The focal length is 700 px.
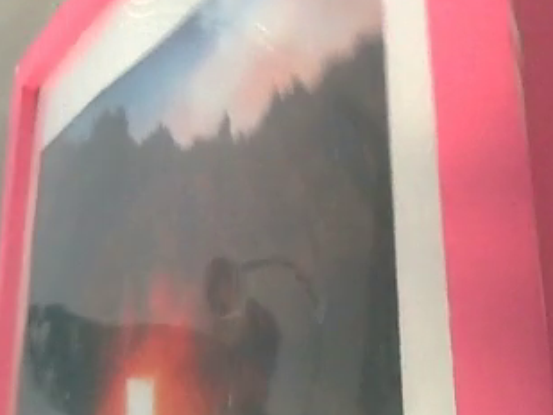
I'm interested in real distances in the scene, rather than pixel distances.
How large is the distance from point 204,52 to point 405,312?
141 millimetres

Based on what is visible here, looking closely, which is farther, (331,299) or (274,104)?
(274,104)

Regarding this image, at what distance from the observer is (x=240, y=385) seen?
0.659ft

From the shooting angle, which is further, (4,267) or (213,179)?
(4,267)

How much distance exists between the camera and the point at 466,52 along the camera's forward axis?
0.137 metres

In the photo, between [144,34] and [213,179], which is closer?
[213,179]

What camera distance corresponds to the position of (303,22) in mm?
206

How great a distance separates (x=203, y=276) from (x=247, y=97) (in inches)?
2.31

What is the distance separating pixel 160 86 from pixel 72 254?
0.310ft

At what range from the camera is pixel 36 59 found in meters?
0.401

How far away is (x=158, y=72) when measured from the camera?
28.6cm

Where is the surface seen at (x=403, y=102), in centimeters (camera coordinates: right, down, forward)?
(3.0, -2.4, 16.2)

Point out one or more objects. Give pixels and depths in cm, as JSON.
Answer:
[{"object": "pink rail", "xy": [487, 296], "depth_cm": 12.1}]

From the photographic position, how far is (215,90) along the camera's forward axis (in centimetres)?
24.4

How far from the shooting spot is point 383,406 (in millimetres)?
151

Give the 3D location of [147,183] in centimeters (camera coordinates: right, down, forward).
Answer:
(-4.9, -0.9, 27.6)

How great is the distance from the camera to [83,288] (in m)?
0.310

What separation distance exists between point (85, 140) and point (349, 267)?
0.206m
